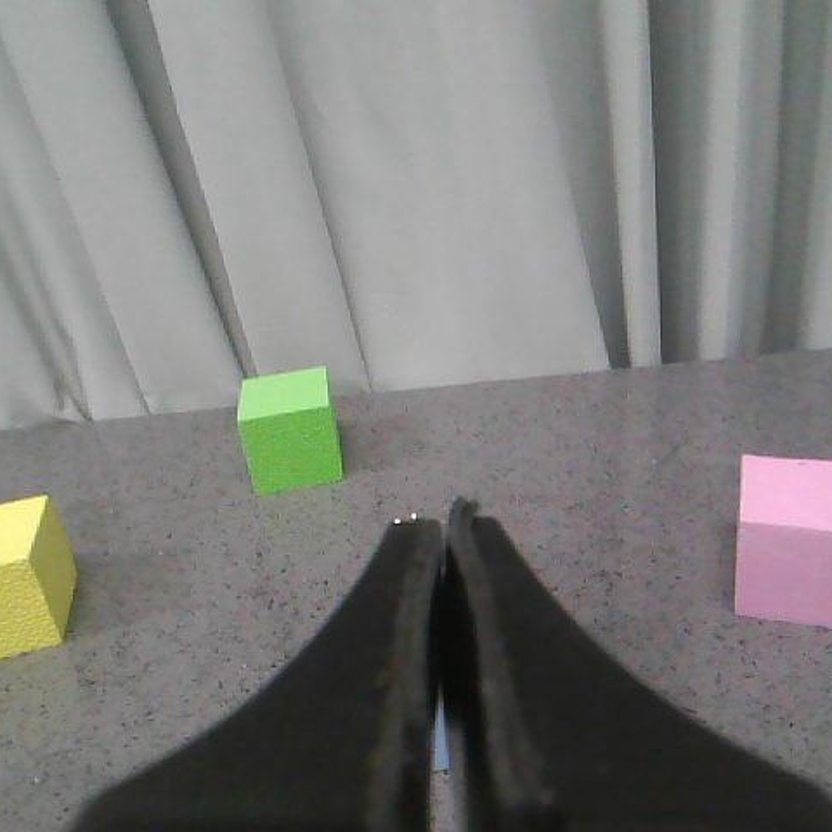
Query: Find the distance between the green cube and the camera.
Result: Approximately 21.8 in
Query: How wide is the green cube, for grasping purposes?
Result: Approximately 2.4 in
